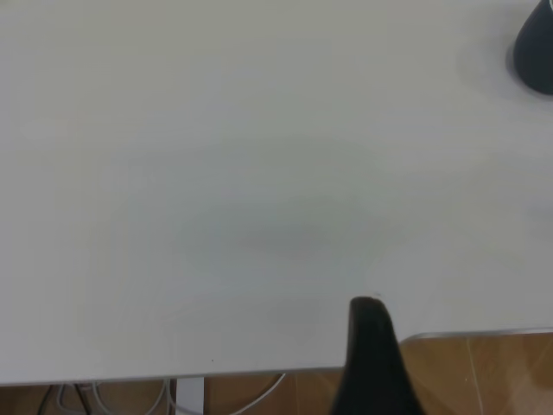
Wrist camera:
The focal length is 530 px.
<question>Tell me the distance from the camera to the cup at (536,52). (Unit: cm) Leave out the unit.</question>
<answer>51.3</answer>
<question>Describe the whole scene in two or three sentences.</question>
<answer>A pale tabletop fills most of the view, with a dark rounded object partly visible at the top right corner. Below the table's edge there is a brown tiled floor with some cables on it. A dark, blurry finger-like shape pokes up from the bottom of the photo.</answer>
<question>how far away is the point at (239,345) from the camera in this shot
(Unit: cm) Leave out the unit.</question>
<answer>45.2</answer>
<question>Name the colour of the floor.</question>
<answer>The floor is orange-brown.</answer>
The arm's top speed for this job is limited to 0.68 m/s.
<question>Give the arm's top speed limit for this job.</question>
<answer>0.68 m/s</answer>
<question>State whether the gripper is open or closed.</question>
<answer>I can't tell, because only one dark finger-like shape is in view.</answer>
